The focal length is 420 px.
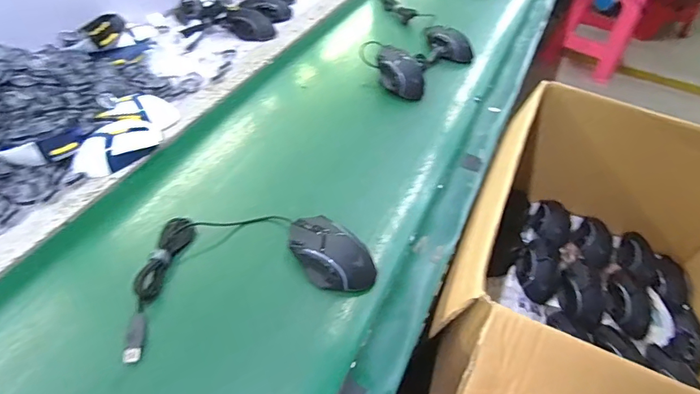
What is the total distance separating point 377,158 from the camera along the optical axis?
0.669 metres

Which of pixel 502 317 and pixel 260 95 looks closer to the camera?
pixel 502 317

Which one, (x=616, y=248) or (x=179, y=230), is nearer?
(x=179, y=230)

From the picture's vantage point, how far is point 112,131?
1.986ft

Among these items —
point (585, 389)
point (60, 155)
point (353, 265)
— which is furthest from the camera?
point (60, 155)

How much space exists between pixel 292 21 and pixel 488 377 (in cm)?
79.4

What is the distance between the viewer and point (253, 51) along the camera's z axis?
0.830 meters

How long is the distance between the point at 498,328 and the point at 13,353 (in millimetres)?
481

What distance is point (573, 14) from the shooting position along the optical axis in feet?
6.765

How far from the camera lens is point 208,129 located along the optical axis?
674 mm

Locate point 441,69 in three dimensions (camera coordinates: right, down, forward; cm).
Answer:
(17.8, -24.6, 82.0)

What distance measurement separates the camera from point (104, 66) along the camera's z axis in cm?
69.3

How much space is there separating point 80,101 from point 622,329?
36.25 inches

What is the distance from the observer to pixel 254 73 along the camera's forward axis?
799mm

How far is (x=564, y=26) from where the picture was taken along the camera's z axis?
84.32 inches

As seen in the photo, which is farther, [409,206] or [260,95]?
[260,95]

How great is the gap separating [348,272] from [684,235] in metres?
0.705

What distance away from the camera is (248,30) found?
0.860 metres

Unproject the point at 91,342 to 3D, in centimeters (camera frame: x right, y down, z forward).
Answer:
(-26.5, 14.9, 43.3)

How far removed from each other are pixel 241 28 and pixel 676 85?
90.00 inches

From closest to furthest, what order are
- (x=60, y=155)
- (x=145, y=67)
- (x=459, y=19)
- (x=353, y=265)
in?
(x=353, y=265) → (x=60, y=155) → (x=145, y=67) → (x=459, y=19)

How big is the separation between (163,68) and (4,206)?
13.29 inches

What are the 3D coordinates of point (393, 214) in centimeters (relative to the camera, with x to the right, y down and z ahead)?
(6.0, 2.5, 58.3)
